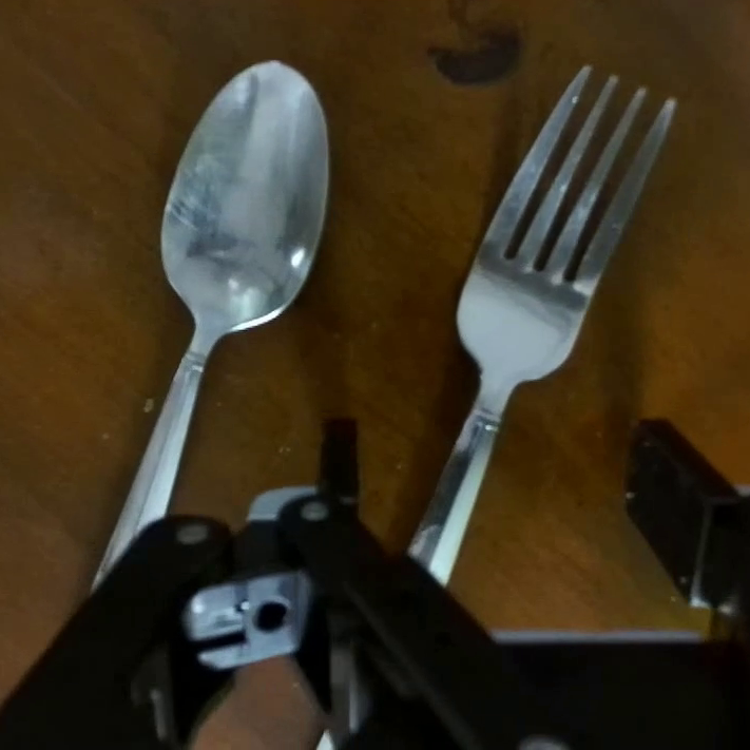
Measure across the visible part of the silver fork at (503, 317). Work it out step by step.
Actual size ~ 2.7 cm
Edge pixels: (460, 298), (572, 347)
Apparent size = sqrt((572 - 460)**2 + (347 - 298)**2) = 122 px
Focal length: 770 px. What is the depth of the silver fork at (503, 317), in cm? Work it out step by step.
Depth = focal length * actual size / apparent size = 770 * 2.7 / 122 = 17.0 cm
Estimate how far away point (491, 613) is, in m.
0.18
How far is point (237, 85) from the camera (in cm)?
15.7
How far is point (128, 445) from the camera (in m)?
0.18
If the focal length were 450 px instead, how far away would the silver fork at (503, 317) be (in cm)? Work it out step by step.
Depth = focal length * actual size / apparent size = 450 * 2.7 / 122 = 10.0 cm
